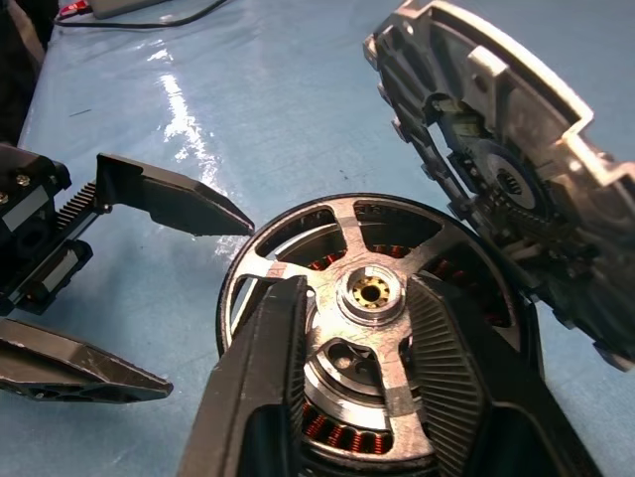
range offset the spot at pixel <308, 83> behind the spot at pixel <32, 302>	16 cm
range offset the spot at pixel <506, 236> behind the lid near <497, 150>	2 cm
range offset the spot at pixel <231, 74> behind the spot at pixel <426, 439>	26 cm
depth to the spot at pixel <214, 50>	39 cm
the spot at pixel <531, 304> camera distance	10 cm
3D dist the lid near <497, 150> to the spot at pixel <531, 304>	4 cm
